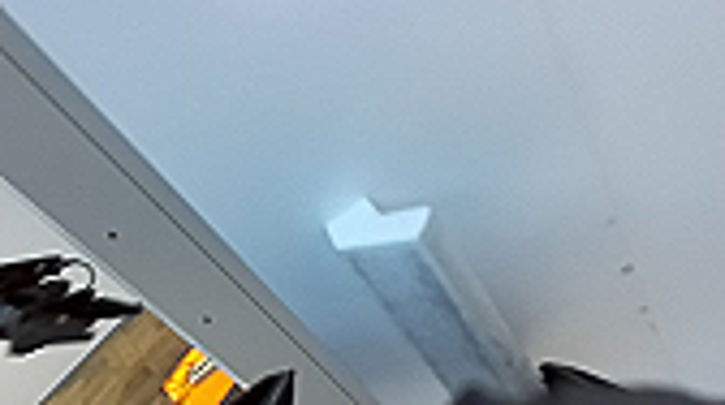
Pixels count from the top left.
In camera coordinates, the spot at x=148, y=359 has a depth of 2372 millimeters.
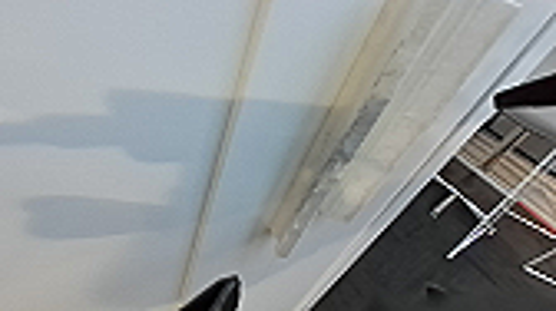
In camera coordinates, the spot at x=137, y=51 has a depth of 100 millimeters.
